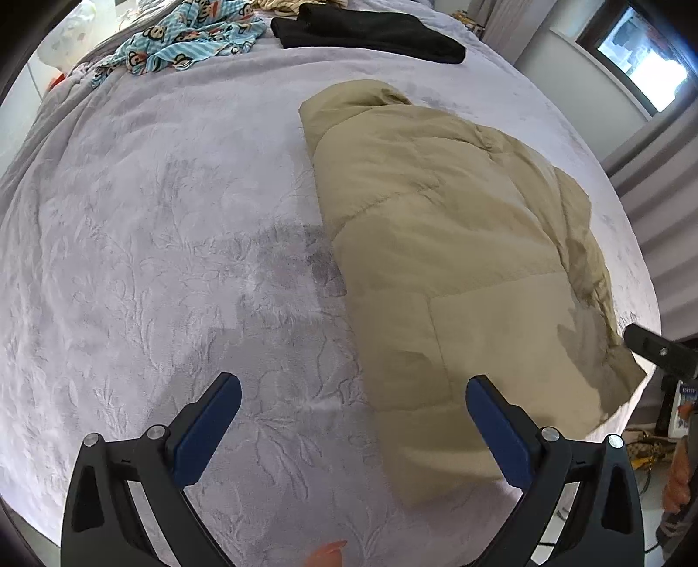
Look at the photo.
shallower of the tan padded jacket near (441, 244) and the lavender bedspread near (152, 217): tan padded jacket
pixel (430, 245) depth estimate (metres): 0.156
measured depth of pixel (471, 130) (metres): 0.187
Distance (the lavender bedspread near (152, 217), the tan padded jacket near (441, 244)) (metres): 0.280
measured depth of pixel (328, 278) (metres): 0.231
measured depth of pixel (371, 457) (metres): 0.189
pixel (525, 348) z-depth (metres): 0.134
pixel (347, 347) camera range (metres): 0.214
